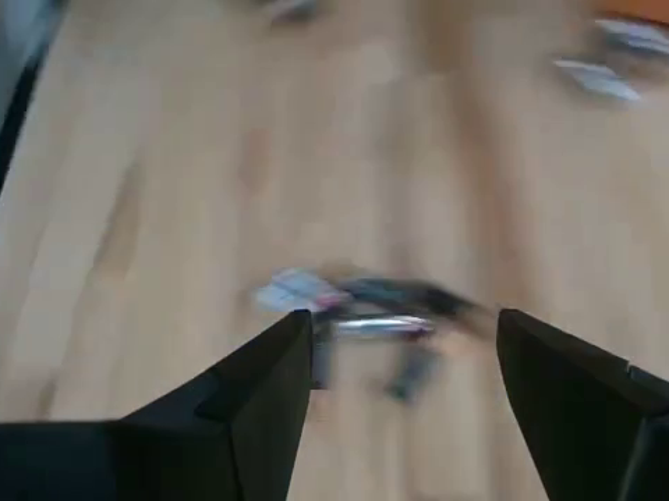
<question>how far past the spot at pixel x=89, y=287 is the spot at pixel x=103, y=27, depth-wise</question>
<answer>approximately 11.5 cm</answer>
